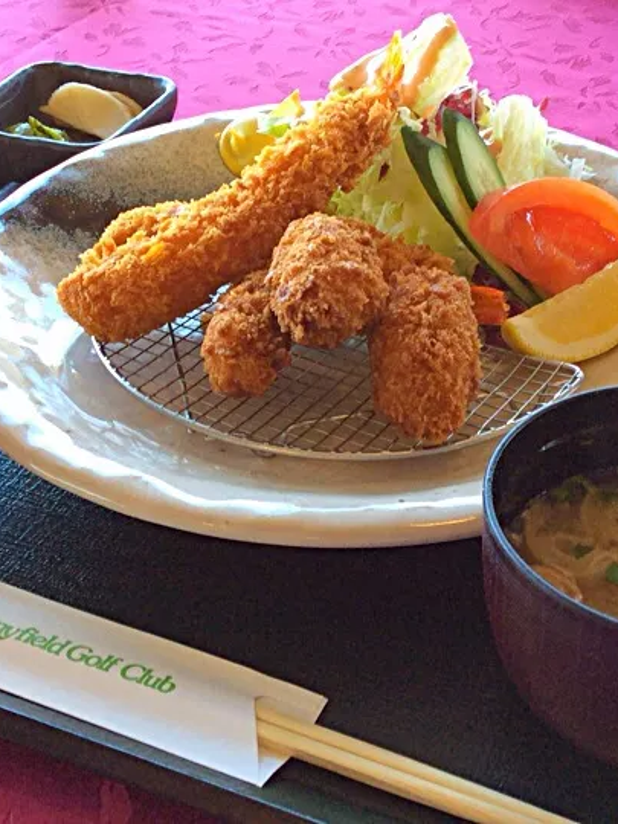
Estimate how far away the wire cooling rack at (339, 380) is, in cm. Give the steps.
Edge pixels: (98, 343), (535, 410)
Real size ≈ 17.2 cm
Size in pixels = sqrt((535 - 98)^2 + (410 - 343)^2) = 442 px
Focal length ≈ 1420 px
Distance from the camera = focal length * real size / size in pixels = 1420 * 17.2 / 442 = 55.3 cm
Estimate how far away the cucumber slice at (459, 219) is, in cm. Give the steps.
Edge pixels: (407, 125), (518, 303)
Real size ≈ 9.3 cm
Size in pixels = sqrt((518 - 407)^2 + (303 - 125)^2) = 210 px
Distance from the camera = focal length * real size / size in pixels = 1420 * 9.3 / 210 = 62.9 cm
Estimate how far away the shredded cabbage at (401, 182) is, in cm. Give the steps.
Edge pixels: (226, 157), (569, 169)
Real size ≈ 16.0 cm
Size in pixels = sqrt((569 - 226)^2 + (169 - 157)^2) = 343 px
Distance from the camera = focal length * real size / size in pixels = 1420 * 16.0 / 343 = 66.2 cm
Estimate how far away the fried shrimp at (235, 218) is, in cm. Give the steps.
Edge pixels: (68, 316), (400, 101)
Real size ≈ 15.9 cm
Size in pixels = sqrt((400 - 68)^2 + (316 - 101)^2) = 396 px
Distance from the camera = focal length * real size / size in pixels = 1420 * 15.9 / 396 = 57.0 cm
